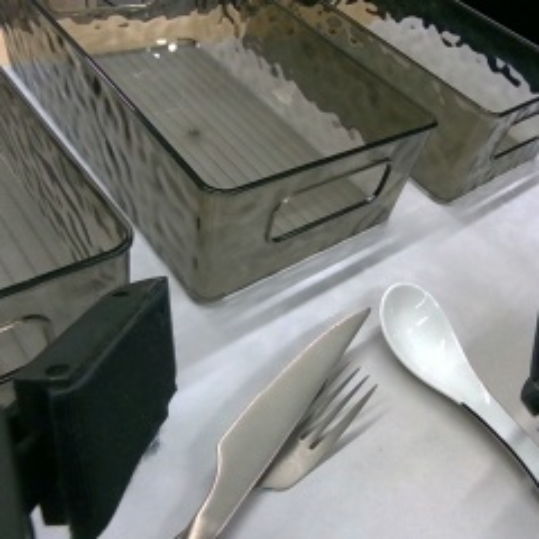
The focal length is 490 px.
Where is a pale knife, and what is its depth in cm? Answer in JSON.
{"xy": [254, 436], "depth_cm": 19.3}
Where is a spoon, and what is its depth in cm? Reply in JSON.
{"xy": [416, 329], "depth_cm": 25.5}
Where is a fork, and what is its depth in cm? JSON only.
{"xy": [311, 441], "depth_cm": 21.4}
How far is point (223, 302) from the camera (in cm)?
25.3
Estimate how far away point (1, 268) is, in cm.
23.0
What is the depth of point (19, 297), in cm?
14.5
